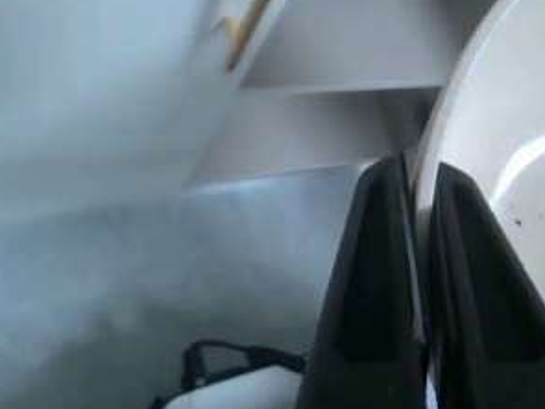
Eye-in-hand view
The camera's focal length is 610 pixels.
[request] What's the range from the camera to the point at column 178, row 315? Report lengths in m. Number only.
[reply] 0.947
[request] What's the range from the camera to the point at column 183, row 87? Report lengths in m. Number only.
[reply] 0.539
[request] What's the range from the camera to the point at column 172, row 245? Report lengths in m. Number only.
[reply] 0.967
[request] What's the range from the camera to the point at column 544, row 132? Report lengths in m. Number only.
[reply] 0.152
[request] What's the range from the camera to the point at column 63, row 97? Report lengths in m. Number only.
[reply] 0.504
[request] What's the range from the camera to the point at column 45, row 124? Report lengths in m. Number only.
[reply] 0.551
